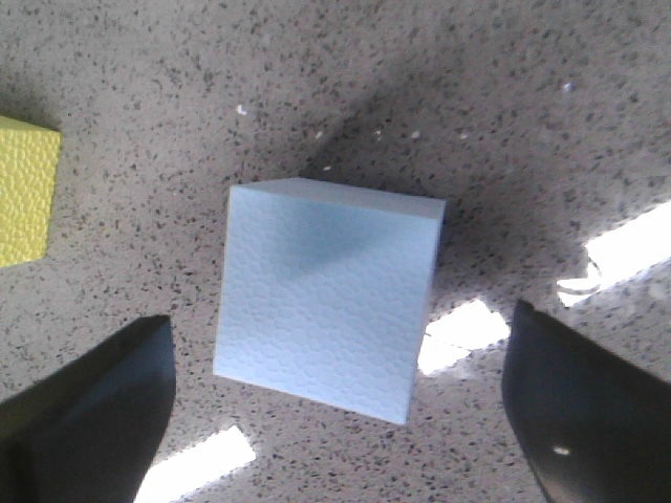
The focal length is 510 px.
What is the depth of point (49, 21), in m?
0.226
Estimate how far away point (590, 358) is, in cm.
8.3
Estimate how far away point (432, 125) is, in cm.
19.1
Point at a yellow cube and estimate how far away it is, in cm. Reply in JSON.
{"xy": [23, 189], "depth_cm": 21.9}
